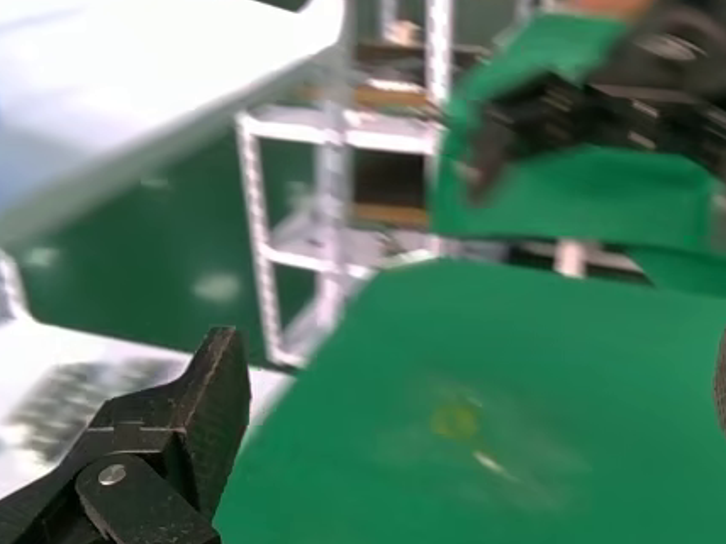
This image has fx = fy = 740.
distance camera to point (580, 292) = 0.774 meters.
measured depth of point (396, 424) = 0.607 meters.
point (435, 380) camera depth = 0.656 meters.
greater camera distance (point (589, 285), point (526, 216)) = Point (526, 216).
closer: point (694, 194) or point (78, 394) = Point (78, 394).
